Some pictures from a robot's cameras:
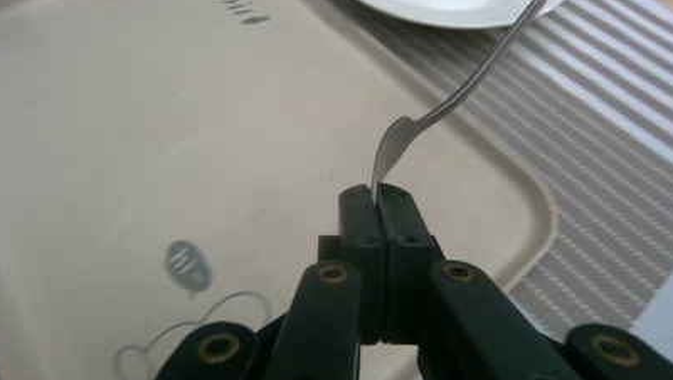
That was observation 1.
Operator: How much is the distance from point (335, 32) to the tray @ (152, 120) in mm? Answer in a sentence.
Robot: The direct distance between point (335, 32) and the tray @ (152, 120) works out to 144 mm.
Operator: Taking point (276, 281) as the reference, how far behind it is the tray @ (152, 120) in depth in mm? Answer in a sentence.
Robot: The tray @ (152, 120) is more remote from the camera than point (276, 281) by 45 mm.
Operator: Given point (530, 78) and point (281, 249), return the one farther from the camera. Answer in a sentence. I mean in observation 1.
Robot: In terms of distance to the camera, between point (530, 78) and point (281, 249) the larger belongs to point (530, 78).
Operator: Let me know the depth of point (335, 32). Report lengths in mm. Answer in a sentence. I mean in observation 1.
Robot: Looking through the camera, point (335, 32) is about 274 mm away.
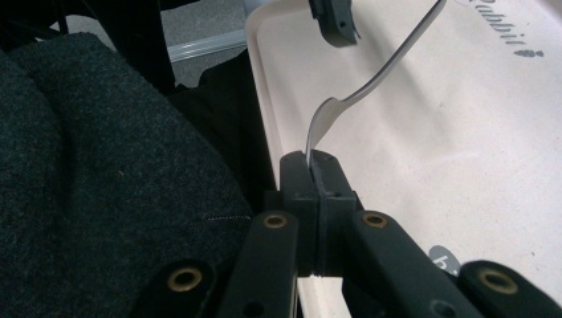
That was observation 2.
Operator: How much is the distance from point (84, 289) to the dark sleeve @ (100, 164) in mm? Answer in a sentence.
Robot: Measured in 3D, the distance from point (84, 289) to the dark sleeve @ (100, 164) is 83 mm.
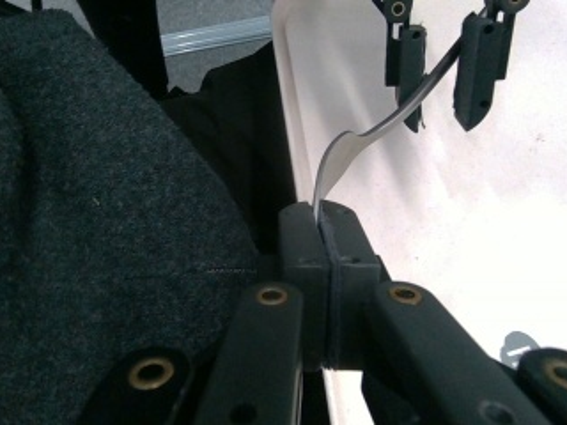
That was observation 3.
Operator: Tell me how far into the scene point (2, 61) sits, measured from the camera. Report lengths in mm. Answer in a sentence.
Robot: Point (2, 61) appears at a camera distance of 227 mm.
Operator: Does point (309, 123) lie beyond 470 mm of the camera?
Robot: no
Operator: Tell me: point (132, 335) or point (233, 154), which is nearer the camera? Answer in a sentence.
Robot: Weighing point (132, 335) against point (233, 154) for camera distance, the nearer is point (132, 335).
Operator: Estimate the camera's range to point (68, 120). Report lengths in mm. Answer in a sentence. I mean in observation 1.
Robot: The distance from the camera to point (68, 120) comes out to 231 mm.
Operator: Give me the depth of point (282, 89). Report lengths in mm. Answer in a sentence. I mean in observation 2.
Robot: The distance from the camera to point (282, 89) comes out to 239 mm.
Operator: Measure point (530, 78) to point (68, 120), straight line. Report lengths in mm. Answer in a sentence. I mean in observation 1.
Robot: The vector from point (530, 78) to point (68, 120) has a length of 316 mm.
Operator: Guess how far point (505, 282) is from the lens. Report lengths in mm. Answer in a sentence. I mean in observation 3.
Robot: The z-distance from the camera to point (505, 282) is 177 mm.
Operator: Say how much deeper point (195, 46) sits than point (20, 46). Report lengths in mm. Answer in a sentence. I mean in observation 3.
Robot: Subtracting the depth of point (20, 46) from that of point (195, 46) gives 917 mm.
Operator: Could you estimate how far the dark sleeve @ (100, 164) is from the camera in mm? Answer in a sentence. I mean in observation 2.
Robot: Measured from the camera, the dark sleeve @ (100, 164) is 208 mm away.
